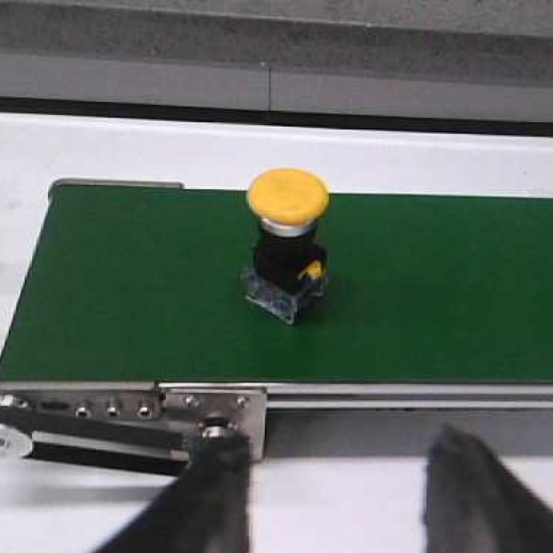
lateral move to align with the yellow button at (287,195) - left by 0.023 m
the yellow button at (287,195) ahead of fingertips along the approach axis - 0.249 m
